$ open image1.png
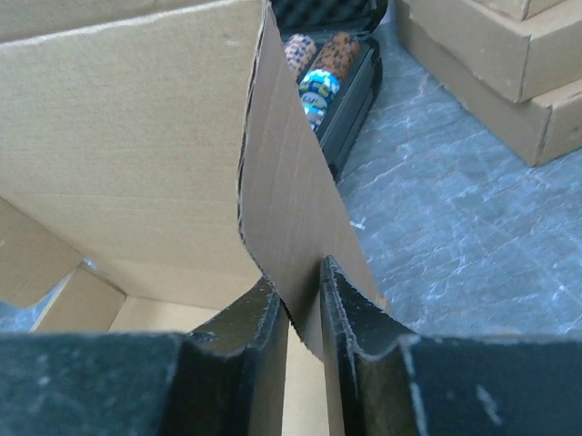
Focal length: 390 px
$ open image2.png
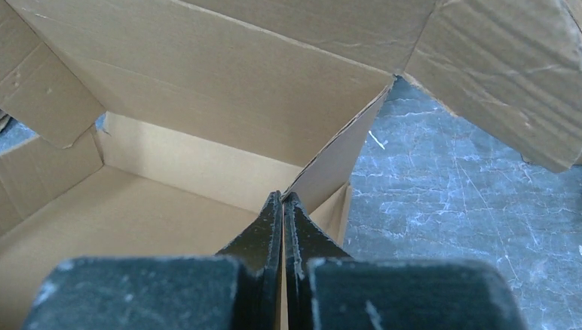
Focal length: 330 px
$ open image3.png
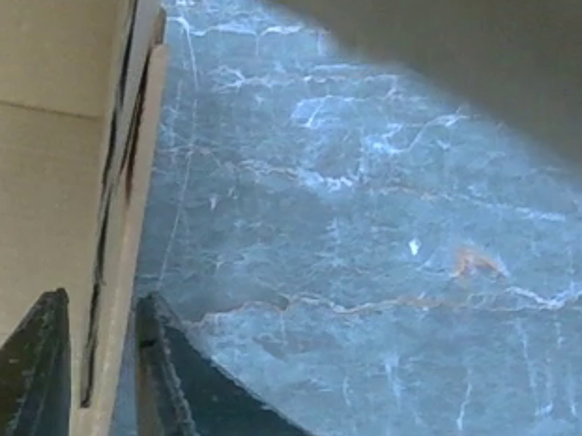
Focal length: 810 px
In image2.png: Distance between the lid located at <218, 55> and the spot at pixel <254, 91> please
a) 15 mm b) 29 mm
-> b) 29 mm
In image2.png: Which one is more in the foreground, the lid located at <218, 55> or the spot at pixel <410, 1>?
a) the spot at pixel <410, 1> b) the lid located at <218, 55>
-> a) the spot at pixel <410, 1>
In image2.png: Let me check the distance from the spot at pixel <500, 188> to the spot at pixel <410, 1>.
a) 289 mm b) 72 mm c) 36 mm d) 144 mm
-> a) 289 mm
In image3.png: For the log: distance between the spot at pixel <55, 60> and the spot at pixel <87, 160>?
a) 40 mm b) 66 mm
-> a) 40 mm
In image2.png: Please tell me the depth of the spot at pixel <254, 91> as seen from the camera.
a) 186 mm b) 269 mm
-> a) 186 mm
